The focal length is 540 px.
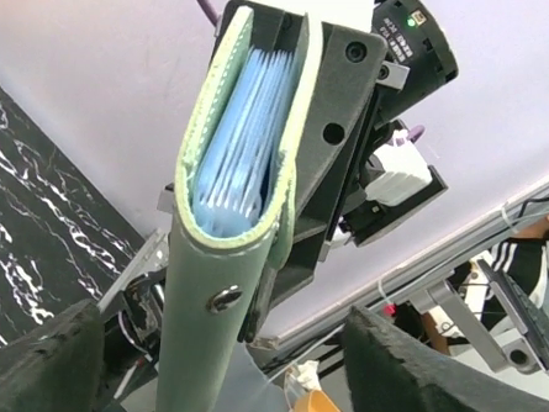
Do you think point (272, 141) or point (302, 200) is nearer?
point (272, 141)

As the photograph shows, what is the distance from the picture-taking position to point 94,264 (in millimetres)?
710

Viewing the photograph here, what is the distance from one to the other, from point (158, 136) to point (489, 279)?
0.512m

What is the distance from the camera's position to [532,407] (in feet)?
0.253

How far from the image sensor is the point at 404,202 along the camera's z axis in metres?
0.550

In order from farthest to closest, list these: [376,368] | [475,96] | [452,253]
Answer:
[452,253] → [475,96] → [376,368]

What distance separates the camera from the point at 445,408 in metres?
0.081

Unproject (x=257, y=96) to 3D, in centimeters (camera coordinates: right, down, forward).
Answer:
(-0.4, -2.1, 10.6)

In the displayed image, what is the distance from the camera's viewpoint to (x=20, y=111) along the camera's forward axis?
78.1 cm

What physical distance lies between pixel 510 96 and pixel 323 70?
0.627 m

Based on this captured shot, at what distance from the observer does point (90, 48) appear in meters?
0.774

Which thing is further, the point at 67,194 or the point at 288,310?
the point at 288,310

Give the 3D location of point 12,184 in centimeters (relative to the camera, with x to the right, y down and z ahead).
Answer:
(-34.3, -2.9, 67.4)

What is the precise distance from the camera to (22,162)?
0.717 meters

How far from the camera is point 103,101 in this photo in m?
0.801

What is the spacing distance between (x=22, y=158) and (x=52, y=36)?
190 millimetres

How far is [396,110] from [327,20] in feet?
0.346

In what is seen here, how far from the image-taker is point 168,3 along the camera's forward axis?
29.23 inches

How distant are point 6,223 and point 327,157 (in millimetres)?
555

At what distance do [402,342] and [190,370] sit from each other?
44 mm

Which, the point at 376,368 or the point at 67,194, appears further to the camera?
the point at 67,194

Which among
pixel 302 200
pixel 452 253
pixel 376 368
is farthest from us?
pixel 452 253

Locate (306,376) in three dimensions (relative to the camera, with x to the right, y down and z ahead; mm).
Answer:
(57, 308, 947)
